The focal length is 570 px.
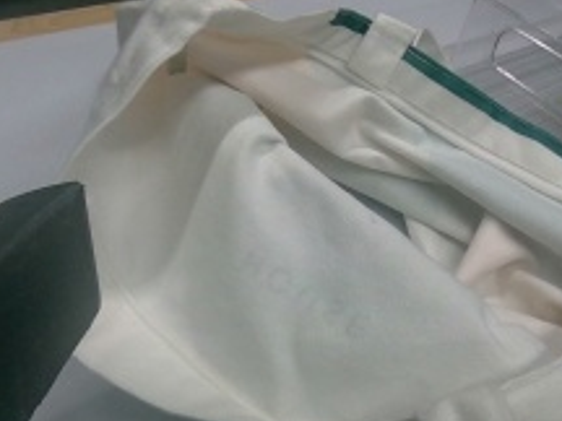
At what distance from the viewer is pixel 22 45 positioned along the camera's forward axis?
0.404m

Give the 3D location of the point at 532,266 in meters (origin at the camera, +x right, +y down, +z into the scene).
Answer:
(0.129, 0.029, 0.282)

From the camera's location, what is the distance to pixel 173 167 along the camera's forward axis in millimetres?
256

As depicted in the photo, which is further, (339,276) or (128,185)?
(128,185)

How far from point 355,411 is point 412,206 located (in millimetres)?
150

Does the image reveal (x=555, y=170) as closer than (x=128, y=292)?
No

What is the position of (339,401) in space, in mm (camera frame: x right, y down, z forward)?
(20, 65, 190)

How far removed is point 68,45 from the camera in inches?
16.25

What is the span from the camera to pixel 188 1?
22.1 cm

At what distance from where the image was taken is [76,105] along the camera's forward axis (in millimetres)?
366

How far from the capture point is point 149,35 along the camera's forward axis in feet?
0.731

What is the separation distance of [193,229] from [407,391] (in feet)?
0.341

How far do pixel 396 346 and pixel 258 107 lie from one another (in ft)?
0.406

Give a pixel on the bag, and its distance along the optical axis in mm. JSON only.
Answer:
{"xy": [308, 289], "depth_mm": 204}

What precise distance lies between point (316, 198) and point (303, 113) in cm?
7.9

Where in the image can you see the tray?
(552,29)

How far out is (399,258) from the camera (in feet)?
0.659

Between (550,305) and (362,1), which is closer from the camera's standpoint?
(550,305)

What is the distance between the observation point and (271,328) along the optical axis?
20.3cm
